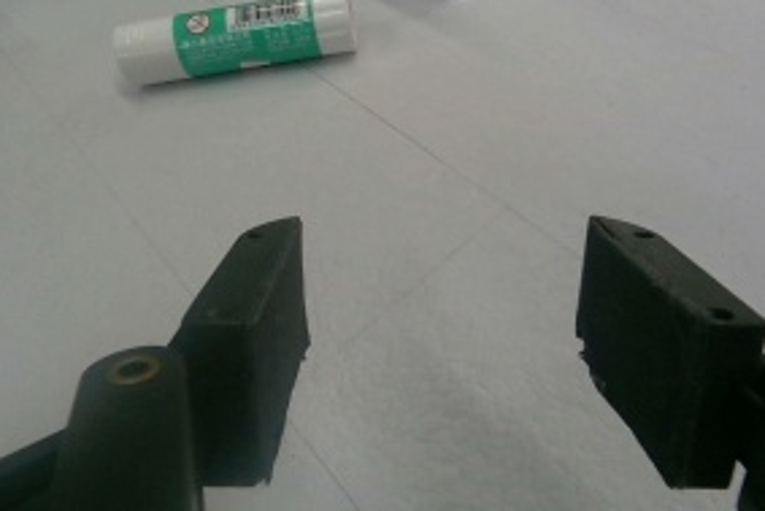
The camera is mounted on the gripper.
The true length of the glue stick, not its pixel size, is 9.6 centimeters.
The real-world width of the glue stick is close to 2.4 centimeters.
